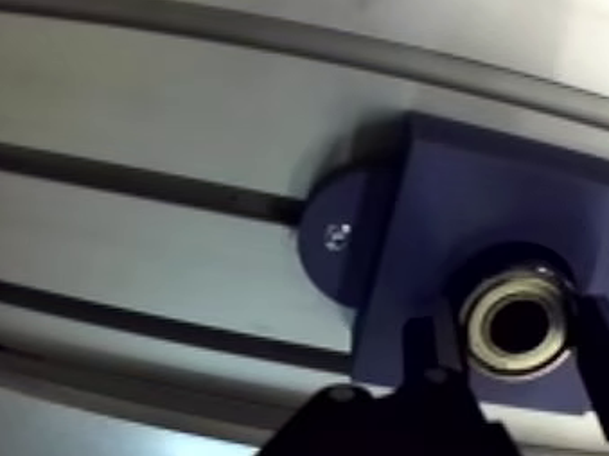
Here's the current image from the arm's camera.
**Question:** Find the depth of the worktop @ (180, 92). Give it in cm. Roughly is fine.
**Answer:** About 19cm

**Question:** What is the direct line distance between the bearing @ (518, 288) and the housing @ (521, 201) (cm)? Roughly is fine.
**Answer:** About 2cm

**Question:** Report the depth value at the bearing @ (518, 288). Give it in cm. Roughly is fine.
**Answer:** About 17cm

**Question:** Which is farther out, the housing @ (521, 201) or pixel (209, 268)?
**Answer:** Pixel (209, 268)

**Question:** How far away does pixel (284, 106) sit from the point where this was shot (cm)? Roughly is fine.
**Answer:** About 19cm

